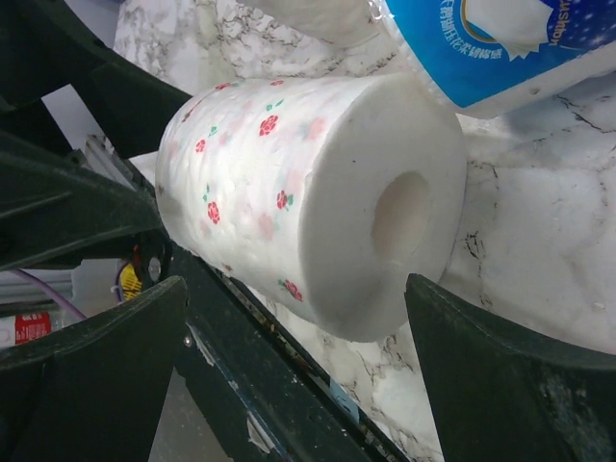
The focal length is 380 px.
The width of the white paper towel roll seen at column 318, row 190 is 3.5 in.
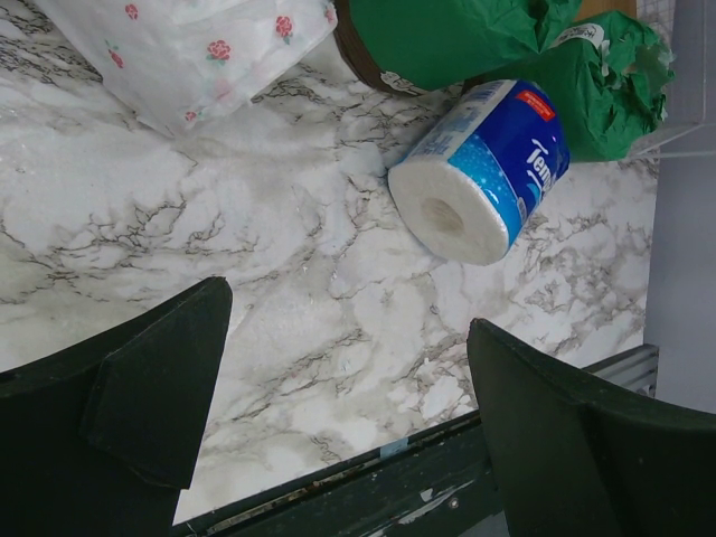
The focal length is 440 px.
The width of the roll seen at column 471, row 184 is 3.9 in.
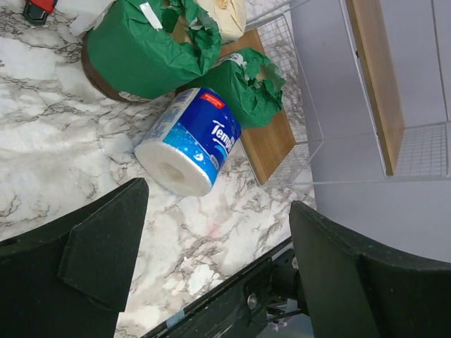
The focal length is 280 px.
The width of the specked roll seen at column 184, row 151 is 4.0 in.
